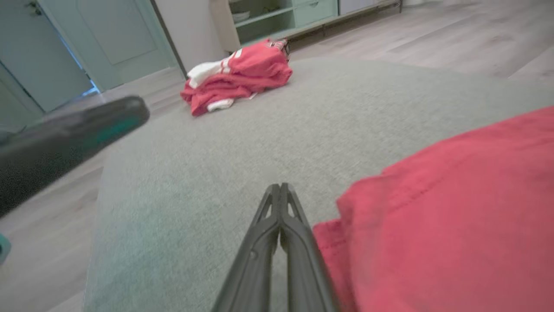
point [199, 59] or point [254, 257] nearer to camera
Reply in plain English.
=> The closer one is point [254, 257].
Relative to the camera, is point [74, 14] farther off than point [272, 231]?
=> Yes
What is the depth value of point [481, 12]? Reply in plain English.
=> Depth: 1.76m.
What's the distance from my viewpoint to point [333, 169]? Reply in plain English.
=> Approximately 0.16m.
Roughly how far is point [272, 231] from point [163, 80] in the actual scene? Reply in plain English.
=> It comes to 2.77m.
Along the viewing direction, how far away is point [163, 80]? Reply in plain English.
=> 2.32m, roughly.
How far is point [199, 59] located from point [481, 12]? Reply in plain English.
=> Roughly 2.55m.
